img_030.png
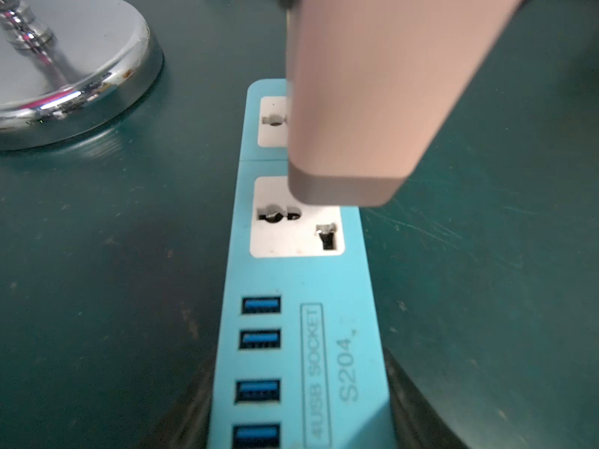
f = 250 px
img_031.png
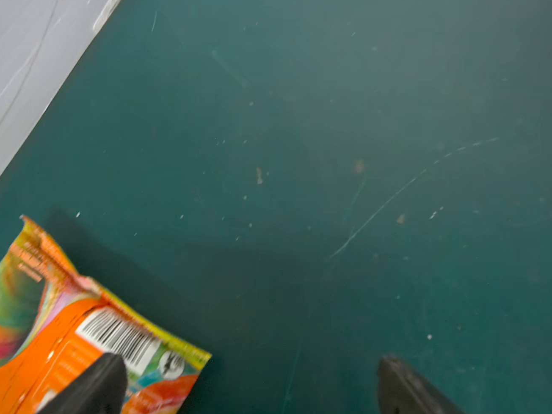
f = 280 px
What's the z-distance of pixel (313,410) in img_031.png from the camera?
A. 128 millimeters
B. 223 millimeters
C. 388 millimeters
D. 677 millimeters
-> A
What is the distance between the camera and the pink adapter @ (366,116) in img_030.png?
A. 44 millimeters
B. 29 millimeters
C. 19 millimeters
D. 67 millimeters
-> A
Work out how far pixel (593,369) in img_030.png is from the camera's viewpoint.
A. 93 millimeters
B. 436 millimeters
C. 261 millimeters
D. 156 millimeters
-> A
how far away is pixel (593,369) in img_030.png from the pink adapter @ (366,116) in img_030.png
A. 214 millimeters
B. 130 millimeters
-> B
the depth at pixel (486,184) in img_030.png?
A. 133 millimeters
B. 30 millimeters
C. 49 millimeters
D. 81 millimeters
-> A
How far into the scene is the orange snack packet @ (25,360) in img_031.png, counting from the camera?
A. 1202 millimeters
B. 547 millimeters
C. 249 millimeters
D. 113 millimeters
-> D
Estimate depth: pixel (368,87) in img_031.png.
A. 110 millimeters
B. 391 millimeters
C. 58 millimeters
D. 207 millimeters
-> D
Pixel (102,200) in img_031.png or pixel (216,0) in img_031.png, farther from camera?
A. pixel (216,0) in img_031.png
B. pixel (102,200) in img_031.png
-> A
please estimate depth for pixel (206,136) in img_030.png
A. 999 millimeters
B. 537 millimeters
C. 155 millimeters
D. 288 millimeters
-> C
